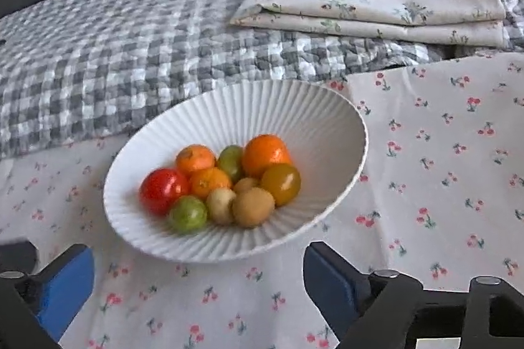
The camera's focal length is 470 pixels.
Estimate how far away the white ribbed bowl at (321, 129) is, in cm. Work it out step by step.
True size ~ 20.8 cm
Edges: (110, 221), (363, 122)
Size in the image = sqrt((363 - 110)**2 + (221 - 122)**2) = 272 px
Depth = focal length * true size / size in the image = 470 * 20.8 / 272 = 35.9 cm
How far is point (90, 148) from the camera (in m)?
0.514
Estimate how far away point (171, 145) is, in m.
0.429
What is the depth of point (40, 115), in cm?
54.3
